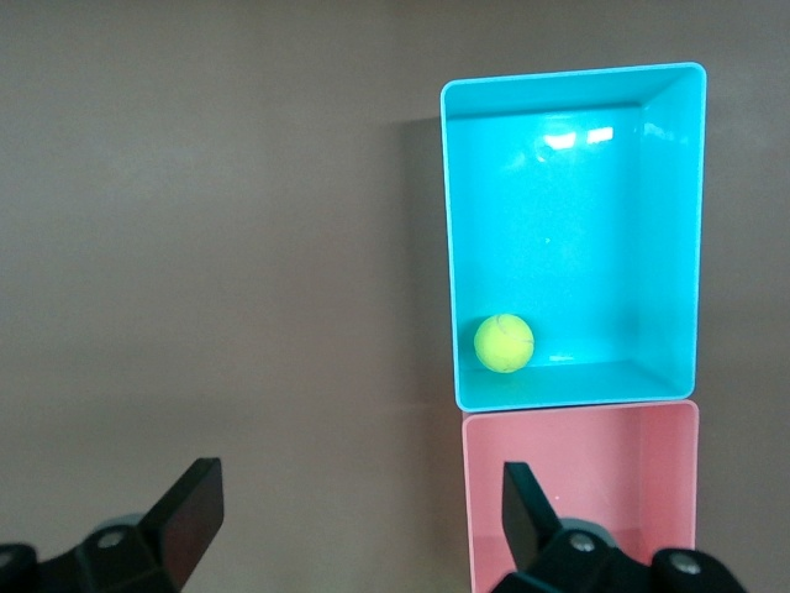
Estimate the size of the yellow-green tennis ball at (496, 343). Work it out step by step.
Real span ≈ 6.4 cm
Edge pixels: (474, 343), (533, 343)
Apparent span = 533 - 474 = 59 px
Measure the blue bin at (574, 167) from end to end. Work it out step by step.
Real span ≈ 32.2 cm
Edge pixels: (572, 71), (589, 403)
Apparent span = sqrt((589 - 572)^2 + (403 - 71)^2) = 332 px
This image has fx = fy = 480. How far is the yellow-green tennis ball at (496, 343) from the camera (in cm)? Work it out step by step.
Distance from the camera = focal length * real span / apparent span = 480 * 6.4 / 59 = 52.1 cm
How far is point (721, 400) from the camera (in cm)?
58.1
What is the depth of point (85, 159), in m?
0.55
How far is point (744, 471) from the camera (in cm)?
59.5
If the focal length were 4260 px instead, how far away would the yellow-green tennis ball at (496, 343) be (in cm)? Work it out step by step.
Distance from the camera = focal length * real span / apparent span = 4260 * 6.4 / 59 = 462.1 cm
